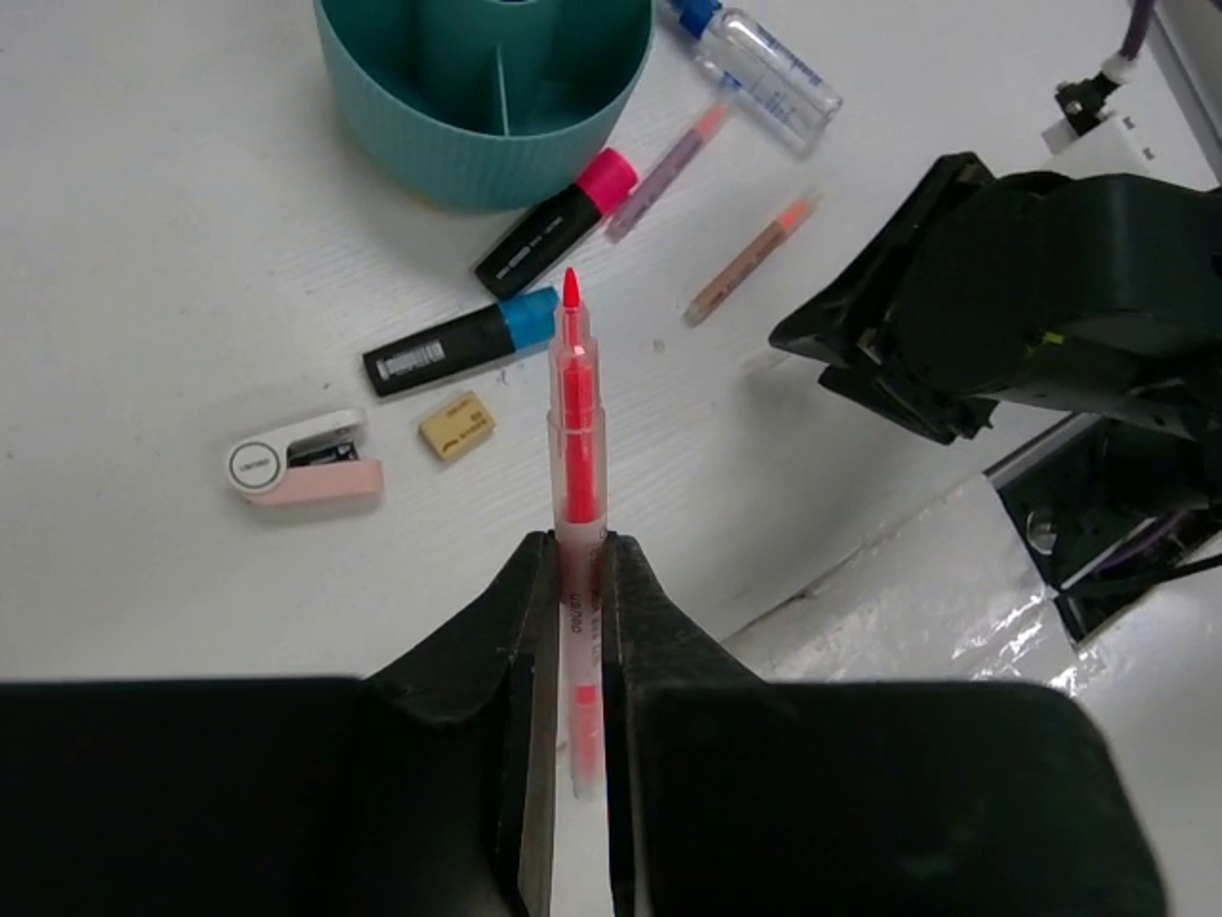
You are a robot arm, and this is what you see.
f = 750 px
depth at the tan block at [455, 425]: 15 in
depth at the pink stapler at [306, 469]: 13 in
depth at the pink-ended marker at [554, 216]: 16 in
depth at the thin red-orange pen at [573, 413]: 5 in
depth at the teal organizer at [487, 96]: 13 in
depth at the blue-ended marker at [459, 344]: 15 in
